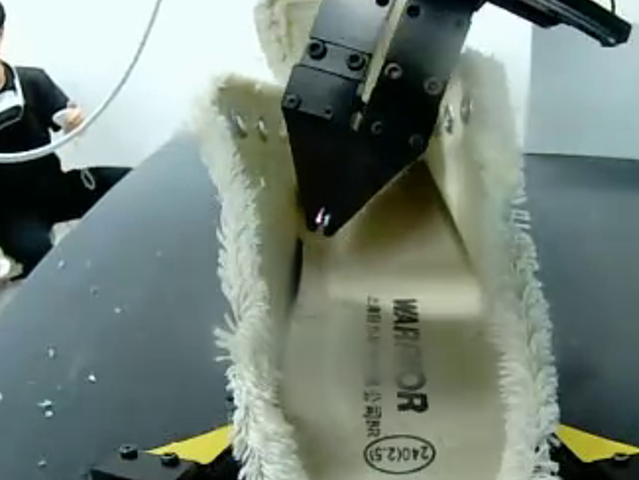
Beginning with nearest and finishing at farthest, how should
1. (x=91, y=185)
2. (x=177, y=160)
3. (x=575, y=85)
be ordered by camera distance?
(x=575, y=85), (x=177, y=160), (x=91, y=185)

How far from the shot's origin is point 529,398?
7.1 cm

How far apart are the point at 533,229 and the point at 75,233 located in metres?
0.336

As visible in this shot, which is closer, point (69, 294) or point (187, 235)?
point (69, 294)

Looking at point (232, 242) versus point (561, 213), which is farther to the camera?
point (561, 213)

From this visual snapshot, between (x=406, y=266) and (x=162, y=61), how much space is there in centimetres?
165.0

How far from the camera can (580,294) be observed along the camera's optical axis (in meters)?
0.163

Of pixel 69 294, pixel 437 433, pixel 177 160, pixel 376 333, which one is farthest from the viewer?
pixel 177 160

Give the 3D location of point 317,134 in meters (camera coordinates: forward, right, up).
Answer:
(0.121, -0.001, 0.031)

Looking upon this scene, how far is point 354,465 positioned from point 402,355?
0.038m

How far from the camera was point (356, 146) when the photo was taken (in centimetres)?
12.0

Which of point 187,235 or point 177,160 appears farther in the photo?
point 177,160

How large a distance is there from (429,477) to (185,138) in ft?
1.669

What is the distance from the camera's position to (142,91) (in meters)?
1.533

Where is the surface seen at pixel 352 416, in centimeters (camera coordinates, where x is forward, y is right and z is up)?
(10.0, 0.8, -4.5)

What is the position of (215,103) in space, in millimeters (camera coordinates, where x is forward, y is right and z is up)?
(111, -30, 38)

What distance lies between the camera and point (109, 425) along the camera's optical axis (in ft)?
0.432

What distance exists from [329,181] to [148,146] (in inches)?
68.65

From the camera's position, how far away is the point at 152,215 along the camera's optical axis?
300 mm

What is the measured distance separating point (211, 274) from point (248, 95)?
0.113 meters

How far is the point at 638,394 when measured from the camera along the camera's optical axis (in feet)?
0.355

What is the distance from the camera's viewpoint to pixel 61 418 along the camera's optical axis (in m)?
0.136

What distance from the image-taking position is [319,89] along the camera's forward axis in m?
0.118
